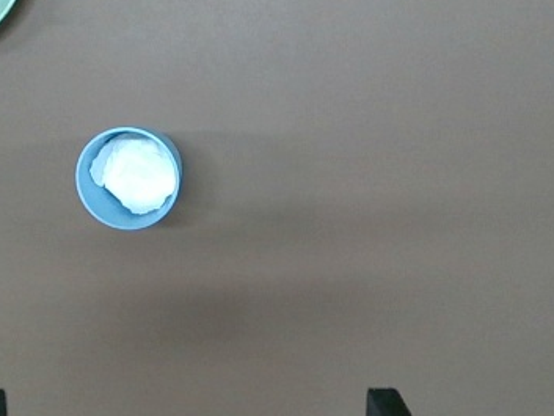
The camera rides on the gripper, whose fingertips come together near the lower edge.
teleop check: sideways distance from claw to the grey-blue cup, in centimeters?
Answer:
9.5 cm left.
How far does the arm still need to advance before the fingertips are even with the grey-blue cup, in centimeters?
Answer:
About 35.0 cm.
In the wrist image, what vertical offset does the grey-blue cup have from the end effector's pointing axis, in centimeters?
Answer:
0.4 cm up.
